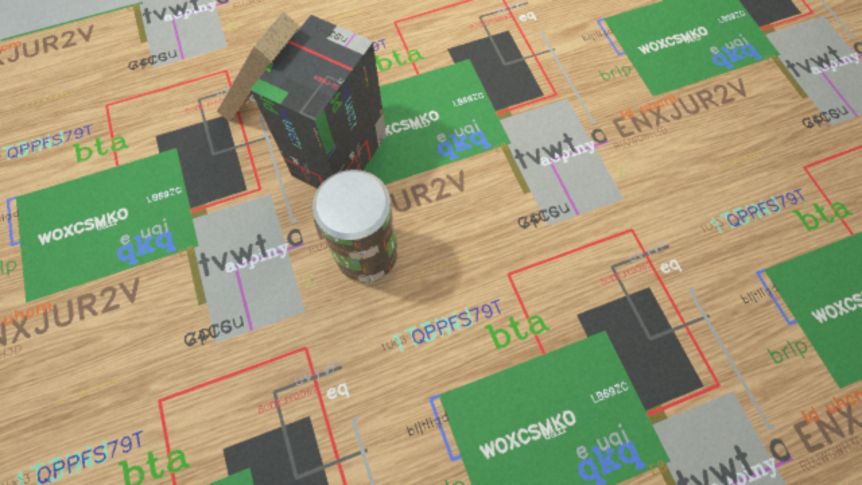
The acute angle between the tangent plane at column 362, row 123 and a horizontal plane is 90 deg.
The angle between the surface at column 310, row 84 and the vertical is 90 deg.
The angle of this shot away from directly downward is 22 deg.
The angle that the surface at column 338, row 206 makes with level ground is 0 deg.
